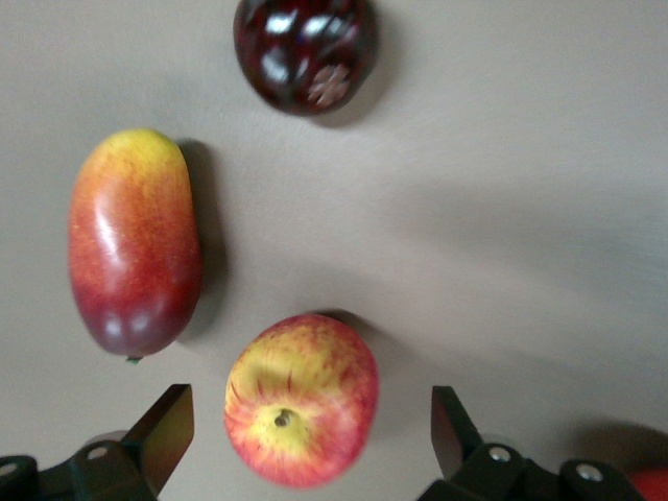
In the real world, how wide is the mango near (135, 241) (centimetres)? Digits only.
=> 6.2
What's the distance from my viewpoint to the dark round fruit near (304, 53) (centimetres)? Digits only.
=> 15.5
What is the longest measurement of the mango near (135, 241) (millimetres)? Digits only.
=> 113
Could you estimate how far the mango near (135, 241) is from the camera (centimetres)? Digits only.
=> 18.9
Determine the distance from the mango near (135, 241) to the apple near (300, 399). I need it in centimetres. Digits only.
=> 10.5
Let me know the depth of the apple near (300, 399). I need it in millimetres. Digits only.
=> 167
